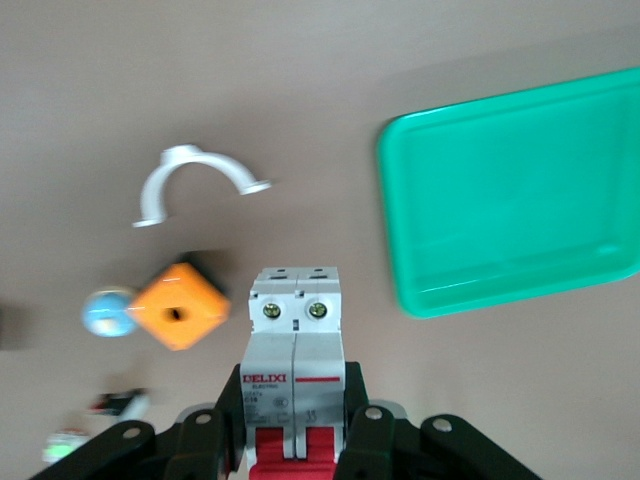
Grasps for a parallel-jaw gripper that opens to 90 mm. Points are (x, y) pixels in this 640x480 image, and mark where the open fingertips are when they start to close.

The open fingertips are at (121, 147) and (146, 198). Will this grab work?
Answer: No

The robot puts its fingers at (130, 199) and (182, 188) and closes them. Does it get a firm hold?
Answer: Yes

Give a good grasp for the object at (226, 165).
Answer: [[175, 135], [190, 171]]

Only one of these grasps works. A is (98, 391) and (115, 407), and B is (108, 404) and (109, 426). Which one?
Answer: A

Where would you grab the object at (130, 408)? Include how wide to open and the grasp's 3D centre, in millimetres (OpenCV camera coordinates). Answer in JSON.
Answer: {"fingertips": [[91, 404], [147, 392]], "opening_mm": 84, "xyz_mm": [-292, 226, 552]}

